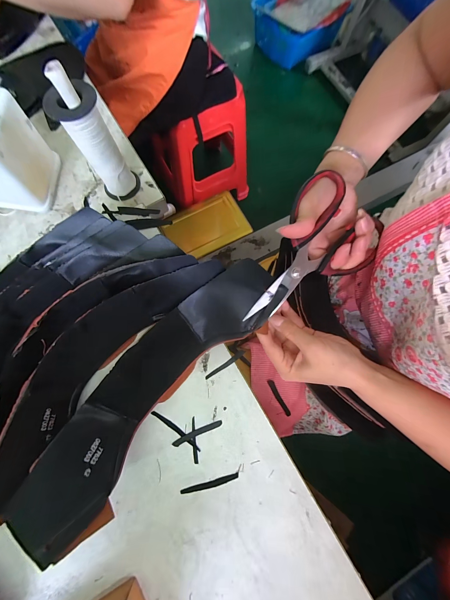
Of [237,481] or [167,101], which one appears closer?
[237,481]

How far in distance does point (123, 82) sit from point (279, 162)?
877 mm

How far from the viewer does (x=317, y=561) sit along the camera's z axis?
0.871 feet

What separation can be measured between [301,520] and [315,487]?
0.980 meters

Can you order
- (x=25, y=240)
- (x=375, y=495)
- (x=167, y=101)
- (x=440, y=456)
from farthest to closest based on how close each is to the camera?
(x=375, y=495)
(x=167, y=101)
(x=25, y=240)
(x=440, y=456)

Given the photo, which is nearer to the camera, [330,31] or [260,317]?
[260,317]

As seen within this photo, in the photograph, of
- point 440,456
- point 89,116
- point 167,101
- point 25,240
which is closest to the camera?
point 440,456

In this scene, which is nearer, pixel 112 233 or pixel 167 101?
pixel 112 233

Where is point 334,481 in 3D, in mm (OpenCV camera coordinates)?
(477, 789, 1054)

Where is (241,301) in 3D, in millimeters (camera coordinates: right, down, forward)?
(19, 2, 275)

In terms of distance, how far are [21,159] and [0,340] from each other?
258 mm

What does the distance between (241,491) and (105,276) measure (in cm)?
28.8

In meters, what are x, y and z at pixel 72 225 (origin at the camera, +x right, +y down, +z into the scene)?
(-0.176, -0.086, 0.281)

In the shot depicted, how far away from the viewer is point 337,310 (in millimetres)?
409

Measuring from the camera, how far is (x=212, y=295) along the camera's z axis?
0.929ft

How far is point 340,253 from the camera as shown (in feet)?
0.861

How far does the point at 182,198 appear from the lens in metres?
1.102

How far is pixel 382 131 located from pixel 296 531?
18.65 inches

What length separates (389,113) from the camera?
286mm

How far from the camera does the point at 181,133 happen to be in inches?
32.40

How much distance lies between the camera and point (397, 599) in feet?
2.508

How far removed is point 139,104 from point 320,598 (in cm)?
99.0

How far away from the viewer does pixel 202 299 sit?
0.287 meters
